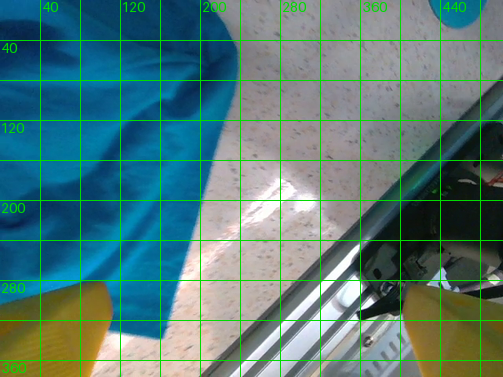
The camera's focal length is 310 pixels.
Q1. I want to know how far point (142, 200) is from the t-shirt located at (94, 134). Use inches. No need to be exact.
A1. 2 inches.

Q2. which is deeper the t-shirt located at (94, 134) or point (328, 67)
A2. Point (328, 67).

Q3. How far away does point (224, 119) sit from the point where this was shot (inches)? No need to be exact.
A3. 8 inches.

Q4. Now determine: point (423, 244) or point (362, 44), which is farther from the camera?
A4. Point (423, 244).

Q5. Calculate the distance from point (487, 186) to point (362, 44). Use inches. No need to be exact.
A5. 6 inches.

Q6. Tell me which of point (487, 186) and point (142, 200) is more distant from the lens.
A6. Point (487, 186).

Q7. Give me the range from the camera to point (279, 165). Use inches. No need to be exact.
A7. 8 inches.

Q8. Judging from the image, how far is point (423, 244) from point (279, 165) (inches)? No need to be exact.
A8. 6 inches.

